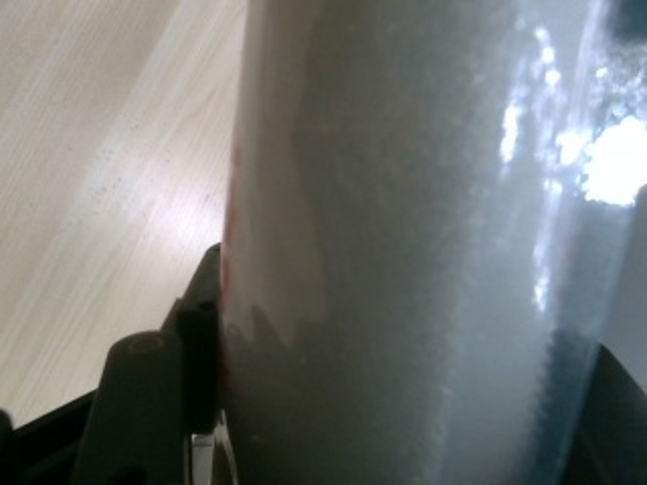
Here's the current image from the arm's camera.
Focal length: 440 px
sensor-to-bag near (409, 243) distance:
57 millimetres
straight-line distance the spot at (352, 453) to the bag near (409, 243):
31 millimetres
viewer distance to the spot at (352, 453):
62 millimetres
